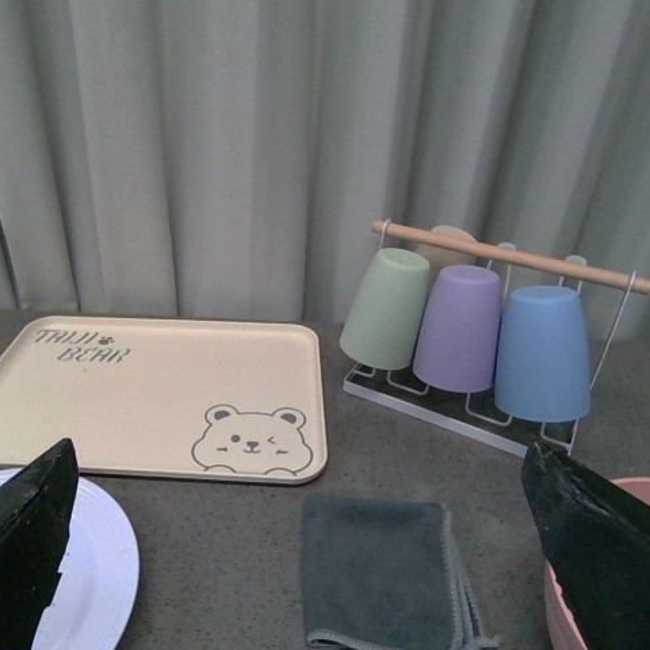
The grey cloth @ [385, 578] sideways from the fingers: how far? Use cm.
For the fingers to line up with the grey cloth @ [385, 578], the hand should shift 9.4 centimetres right.

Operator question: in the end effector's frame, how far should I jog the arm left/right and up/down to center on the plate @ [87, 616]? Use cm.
The alignment correction needed for the plate @ [87, 616] in gripper coordinates is 11.4 centimetres left and 27.3 centimetres down.

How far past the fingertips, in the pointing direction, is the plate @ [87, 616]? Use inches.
Measured along the approach axis, the fingertips are short of the plate @ [87, 616] by 5.4 inches.

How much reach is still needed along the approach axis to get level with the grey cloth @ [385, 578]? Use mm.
In the gripper's forward direction, the gap from the tips to the grey cloth @ [385, 578] measures 175 millimetres.

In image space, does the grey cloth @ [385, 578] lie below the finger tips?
Yes.

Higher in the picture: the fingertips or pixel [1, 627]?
In the picture, the fingertips appear higher than pixel [1, 627].

